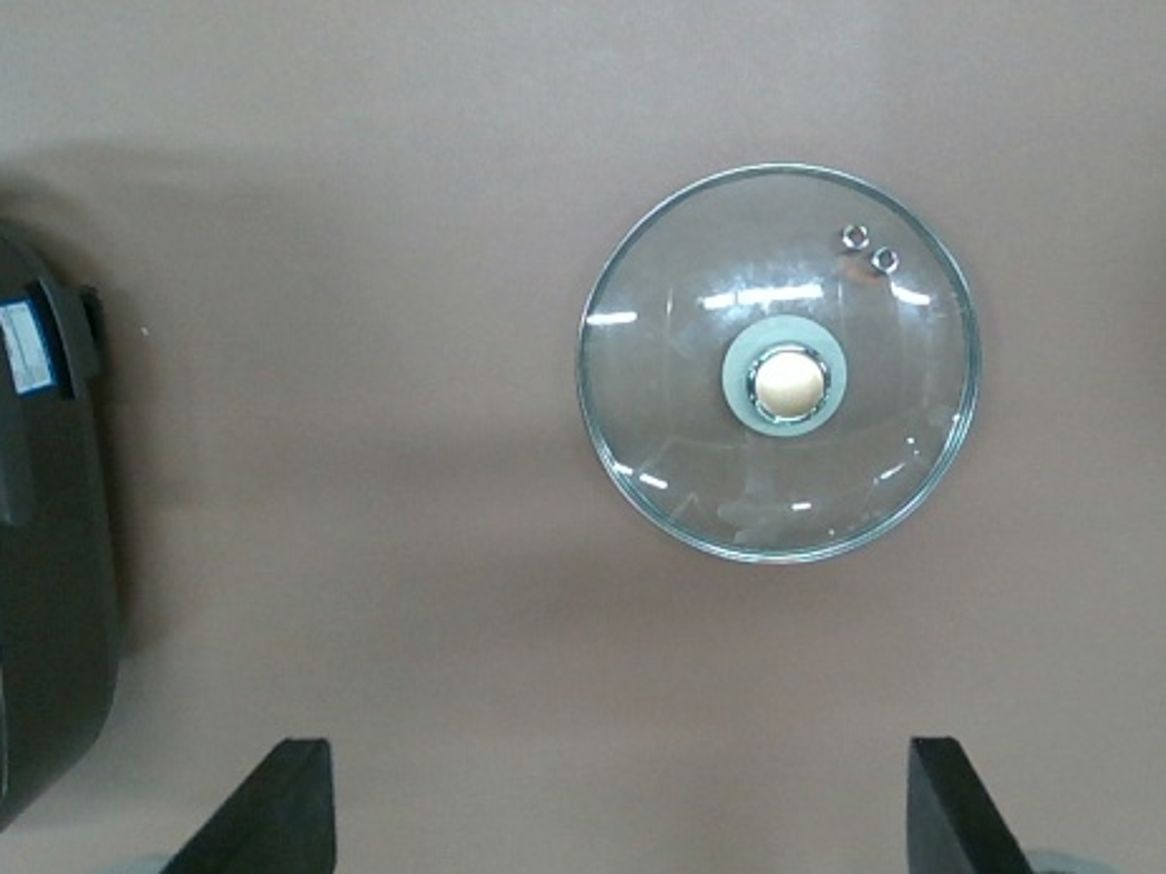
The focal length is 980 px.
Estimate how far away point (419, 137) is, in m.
0.559
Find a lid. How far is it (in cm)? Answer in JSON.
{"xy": [781, 343], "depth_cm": 54.6}
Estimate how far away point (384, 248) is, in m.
0.571
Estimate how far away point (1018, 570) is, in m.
0.612
